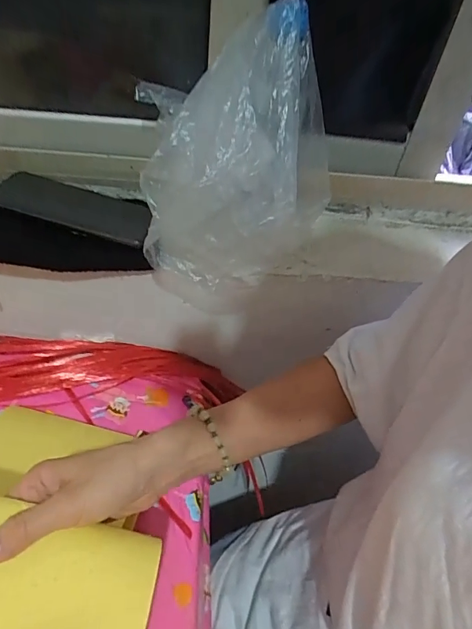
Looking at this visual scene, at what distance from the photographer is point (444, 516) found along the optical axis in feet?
0.757

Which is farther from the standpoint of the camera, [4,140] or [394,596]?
[4,140]

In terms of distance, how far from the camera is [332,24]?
0.365 metres

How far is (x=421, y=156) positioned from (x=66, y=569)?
530mm

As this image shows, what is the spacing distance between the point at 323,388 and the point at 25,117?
0.405 metres

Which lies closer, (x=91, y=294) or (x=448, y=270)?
(x=448, y=270)

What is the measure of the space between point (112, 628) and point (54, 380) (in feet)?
0.894

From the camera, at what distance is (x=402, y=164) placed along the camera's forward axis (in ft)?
1.747

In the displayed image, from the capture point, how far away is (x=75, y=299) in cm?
48.6

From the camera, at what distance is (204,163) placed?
1.085 ft

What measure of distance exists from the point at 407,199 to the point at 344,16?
0.221 m

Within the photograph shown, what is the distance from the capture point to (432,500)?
9.51 inches

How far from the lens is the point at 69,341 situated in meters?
0.510

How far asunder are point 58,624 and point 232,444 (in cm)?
16.2

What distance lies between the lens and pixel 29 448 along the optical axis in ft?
1.341

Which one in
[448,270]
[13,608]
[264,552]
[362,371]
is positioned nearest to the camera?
[13,608]

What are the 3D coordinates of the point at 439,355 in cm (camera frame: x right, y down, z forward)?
(14.0, 2.8, 30.6)

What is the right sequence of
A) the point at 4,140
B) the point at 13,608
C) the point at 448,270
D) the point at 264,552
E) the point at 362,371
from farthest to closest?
the point at 264,552 > the point at 4,140 > the point at 362,371 > the point at 448,270 > the point at 13,608

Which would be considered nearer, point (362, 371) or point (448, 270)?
point (448, 270)

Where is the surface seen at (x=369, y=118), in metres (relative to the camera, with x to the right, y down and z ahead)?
(0.148, -0.218, 0.493)

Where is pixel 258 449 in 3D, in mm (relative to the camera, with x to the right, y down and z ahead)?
(19, 115, 377)

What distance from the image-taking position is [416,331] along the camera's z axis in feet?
1.084

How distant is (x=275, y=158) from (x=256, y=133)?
0.082 feet
